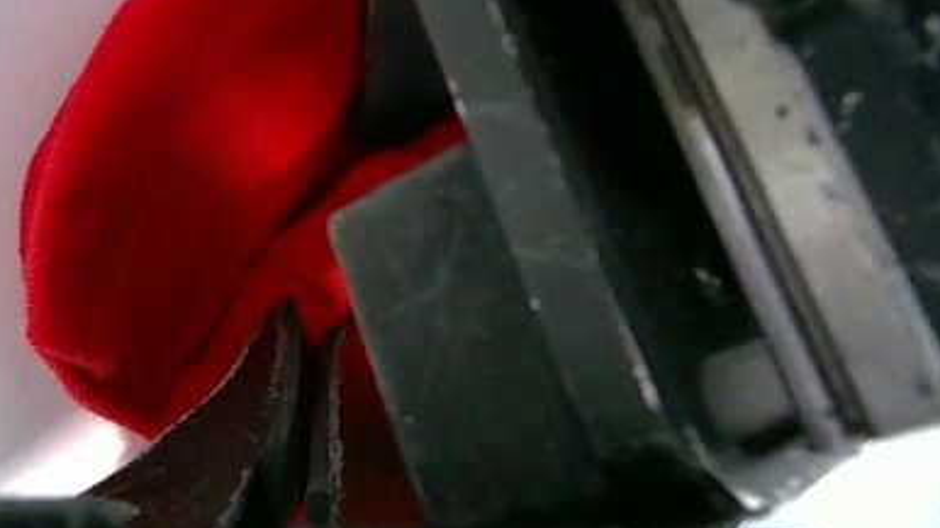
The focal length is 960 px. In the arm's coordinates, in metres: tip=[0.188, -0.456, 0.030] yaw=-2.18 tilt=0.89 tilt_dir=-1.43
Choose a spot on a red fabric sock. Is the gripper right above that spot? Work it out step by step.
Red fabric sock: at (196, 161)
Where the gripper would land: (243, 287)
Gap right in the image ≈ -0.016 m
Gap up in the image ≈ 0.029 m
Image right, in the arm's axes = (cos(yaw), sin(yaw)) = (cos(-2.18), sin(-2.18)) = (-0.572, -0.820)
Image up, in the arm's axes = (-sin(yaw), cos(yaw)) = (0.820, -0.572)
Move = gap right * image right + gap up * image up = -0.016 * (-0.572, -0.820) + 0.029 * (0.820, -0.572) = (0.033, -0.003) m
Target = tip + move = (0.188, -0.456) + (0.033, -0.003) = (0.221, -0.459) m
Distance to move = sqrt(0.033^2 + (-0.003)^2) = 0.033 m
Lined up (within 0.02 m)? 0.033 >= 0.02, so no
